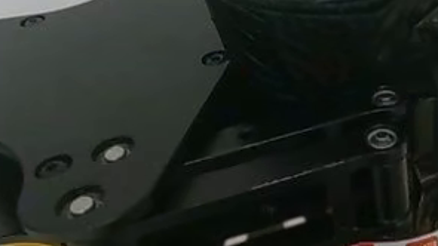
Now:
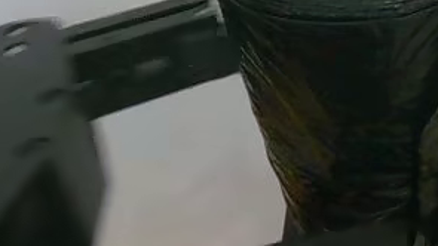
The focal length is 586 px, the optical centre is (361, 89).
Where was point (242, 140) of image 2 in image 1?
hidden
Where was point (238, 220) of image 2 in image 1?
hidden
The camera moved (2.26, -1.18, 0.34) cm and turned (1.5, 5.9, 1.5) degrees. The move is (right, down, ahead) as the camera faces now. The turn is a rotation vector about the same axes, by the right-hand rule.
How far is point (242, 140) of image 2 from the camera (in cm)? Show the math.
Same point in image 1: hidden, so can't triangulate
Depth ≈ 28.9 cm
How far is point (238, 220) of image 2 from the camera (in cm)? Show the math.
Same point in image 1: hidden, so can't triangulate
Depth ≈ 31.4 cm
